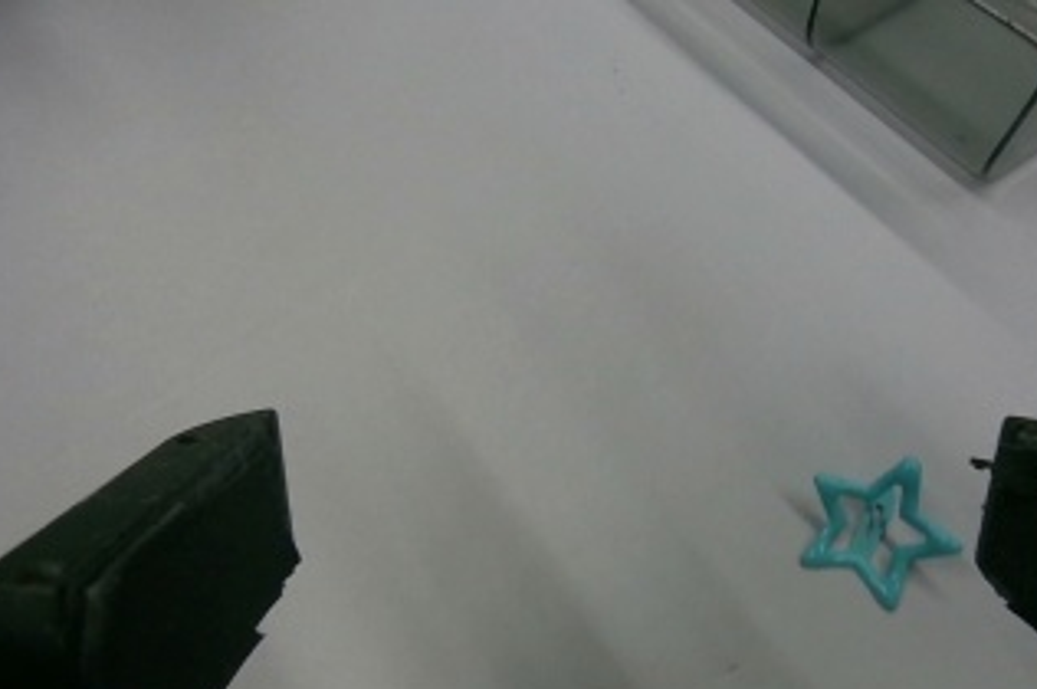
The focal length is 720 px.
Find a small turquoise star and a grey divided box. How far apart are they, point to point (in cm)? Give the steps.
Small turquoise star: at (822, 556), depth ≈ 14.4 cm
Grey divided box: at (1015, 90), depth ≈ 15.9 cm
Gap in the image plane ≈ 11.2 cm
Depth gap = 15.9 - 14.4 = 1.5 cm
Total distance = sqrt(gap in the image plane^2 + depth gap^2) = sqrt(11.2^2 + 1.5^2) = 11.3 cm
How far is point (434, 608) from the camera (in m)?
0.144
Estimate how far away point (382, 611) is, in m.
0.144
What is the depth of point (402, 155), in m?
0.197
